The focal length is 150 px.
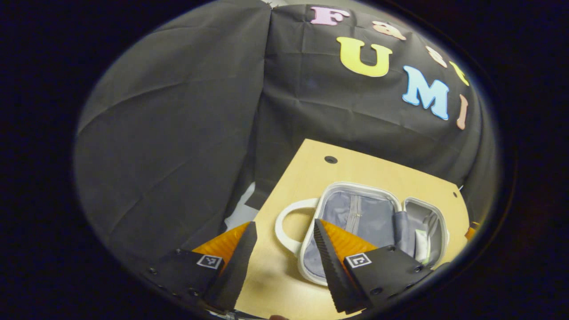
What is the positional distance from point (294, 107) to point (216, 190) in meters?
0.85

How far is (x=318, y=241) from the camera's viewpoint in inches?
4.22

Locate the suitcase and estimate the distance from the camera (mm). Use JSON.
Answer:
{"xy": [355, 218], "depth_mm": 297}

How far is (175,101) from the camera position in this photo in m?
0.43

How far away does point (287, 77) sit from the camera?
2.810 ft

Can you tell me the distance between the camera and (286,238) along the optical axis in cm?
25.4

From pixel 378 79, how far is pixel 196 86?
1064 millimetres

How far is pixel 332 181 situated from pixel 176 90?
77.9 cm

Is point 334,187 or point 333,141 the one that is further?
point 333,141

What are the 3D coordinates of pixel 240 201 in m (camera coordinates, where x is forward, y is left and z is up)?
(1.286, 0.421, -0.419)

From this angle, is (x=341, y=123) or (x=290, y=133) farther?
(x=290, y=133)

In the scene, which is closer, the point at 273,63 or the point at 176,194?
the point at 176,194

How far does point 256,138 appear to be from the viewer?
3.952 feet

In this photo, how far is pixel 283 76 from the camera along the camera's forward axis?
33.93 inches

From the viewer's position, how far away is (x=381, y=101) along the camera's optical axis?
26.74 inches

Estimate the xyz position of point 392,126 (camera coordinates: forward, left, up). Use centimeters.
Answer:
(71.7, -72.0, 28.0)

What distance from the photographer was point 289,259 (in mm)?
235

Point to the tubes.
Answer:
(422, 242)

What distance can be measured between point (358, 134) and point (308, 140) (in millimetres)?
388

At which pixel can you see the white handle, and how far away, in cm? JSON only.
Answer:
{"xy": [280, 225], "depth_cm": 28.3}
